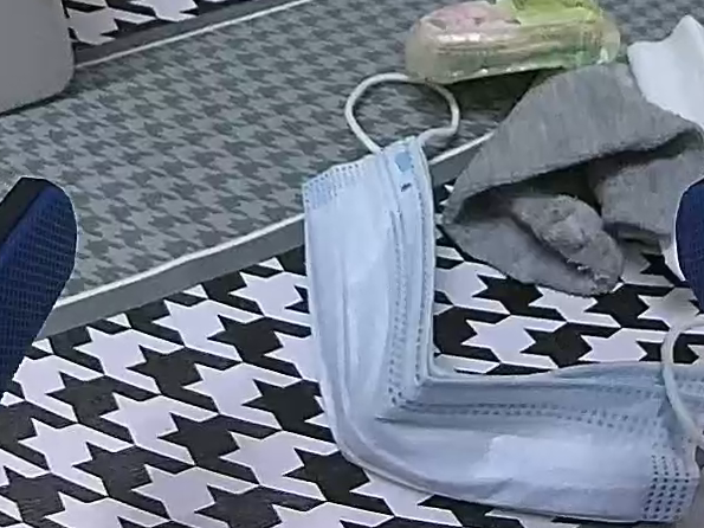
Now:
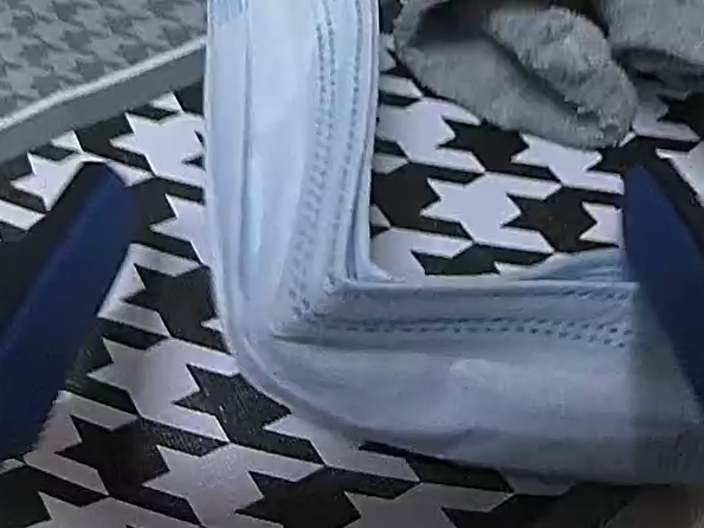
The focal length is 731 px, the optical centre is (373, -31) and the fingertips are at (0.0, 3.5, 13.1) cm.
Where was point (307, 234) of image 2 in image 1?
[396, 353]
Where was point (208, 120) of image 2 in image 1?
[310, 277]
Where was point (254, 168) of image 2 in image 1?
[350, 311]
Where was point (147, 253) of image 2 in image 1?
[262, 372]
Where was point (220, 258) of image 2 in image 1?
[326, 372]
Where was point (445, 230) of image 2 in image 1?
[479, 355]
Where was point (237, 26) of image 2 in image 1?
[329, 209]
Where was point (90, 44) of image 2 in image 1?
[207, 218]
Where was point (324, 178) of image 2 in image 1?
[405, 317]
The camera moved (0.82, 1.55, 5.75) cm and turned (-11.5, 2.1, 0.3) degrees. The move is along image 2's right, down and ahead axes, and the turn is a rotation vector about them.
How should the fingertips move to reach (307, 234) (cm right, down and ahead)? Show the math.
In image 1: (396, 353)
Lens distortion: too large to triangulate
Depth ~ 10.6 cm
Right of the camera ~ -1.0 cm
Down from the camera ~ 4.0 cm
Offset = (right, down, depth) - fingertips = (-1.0, 4.0, 10.6) - (0.0, 3.5, 13.1) = (-1.0, 0.5, -2.5) cm
Between the fingers? maybe
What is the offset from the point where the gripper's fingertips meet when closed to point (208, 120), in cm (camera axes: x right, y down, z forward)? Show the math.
In image 1: (310, 277)
Lens distortion: significant, but it mostly cancels in the depth
With the camera's turn undone = (310, 277) rotated by (11.5, -2.1, -0.3) degrees = (289, 117)
Shift in x = 289 - 208 = 81 px
Pixels from centre = 289 - 373 = -84 px
Depth = (focal length * move right - pixels from centre * move ahead) / shift = (731 * 0.82 - (-84) * 5.75) / 81 = (599.42 - (-483)) / 81 = 1082.42 / 81 = 13.4 cm
Right of the camera = (x - centre x) * depth / focal length = (208 - 373) * 13.4 / 731 = -3.0 cm
Down from the camera = (y - centre y) * depth / focal length = (120 - (-31)) * 13.4 / 731 = 2.8 cm
Offset = (right, down, depth) - fingertips = (-3.0, 2.8, 13.4) - (0.0, 3.5, 13.1) = (-3.0, -0.7, 0.3) cm
Between the fingers? maybe
